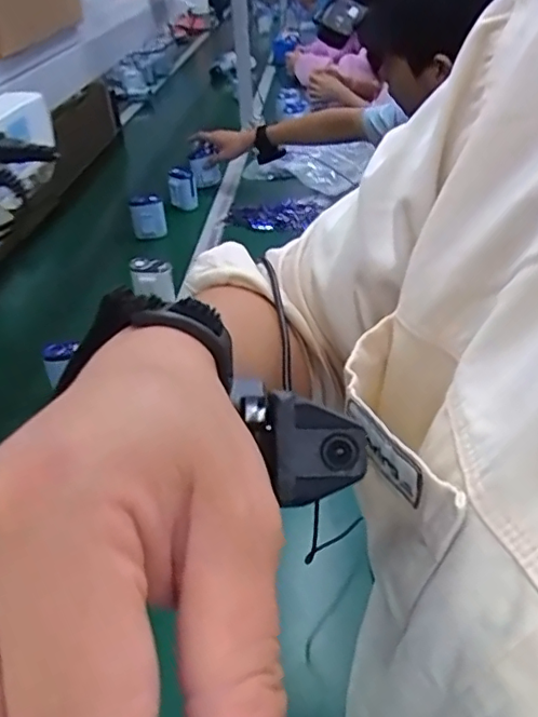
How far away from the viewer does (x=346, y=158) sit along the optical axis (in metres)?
1.532

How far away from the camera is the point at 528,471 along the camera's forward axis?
158 mm

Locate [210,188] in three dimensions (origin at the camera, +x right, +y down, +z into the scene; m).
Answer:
(-0.142, -0.409, 1.447)

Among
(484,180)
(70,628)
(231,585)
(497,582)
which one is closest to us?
(70,628)

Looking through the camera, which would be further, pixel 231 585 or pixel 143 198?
pixel 143 198

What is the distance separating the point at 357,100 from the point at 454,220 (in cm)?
188.2

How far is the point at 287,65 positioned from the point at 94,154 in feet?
3.037

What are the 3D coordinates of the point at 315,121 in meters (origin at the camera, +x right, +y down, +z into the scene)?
(0.110, -0.556, 1.416)

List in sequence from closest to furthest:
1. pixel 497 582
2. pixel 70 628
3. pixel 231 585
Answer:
pixel 70 628 < pixel 231 585 < pixel 497 582

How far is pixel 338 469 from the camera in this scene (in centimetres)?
17.7

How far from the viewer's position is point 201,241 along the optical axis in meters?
1.261

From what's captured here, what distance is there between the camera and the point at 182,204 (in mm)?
1372

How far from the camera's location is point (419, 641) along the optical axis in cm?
18.1

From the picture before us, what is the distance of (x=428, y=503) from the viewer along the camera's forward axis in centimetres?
18.1

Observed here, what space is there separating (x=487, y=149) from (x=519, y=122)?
1.2 centimetres

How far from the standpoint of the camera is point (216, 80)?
8.060 ft

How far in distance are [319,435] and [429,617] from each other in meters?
0.062

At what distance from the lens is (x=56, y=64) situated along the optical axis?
0.575m

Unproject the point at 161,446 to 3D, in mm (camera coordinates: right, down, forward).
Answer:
(-21, 17, 117)

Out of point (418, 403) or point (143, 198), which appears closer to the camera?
point (418, 403)

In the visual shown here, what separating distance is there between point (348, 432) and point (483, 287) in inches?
2.88

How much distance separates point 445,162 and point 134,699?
209mm
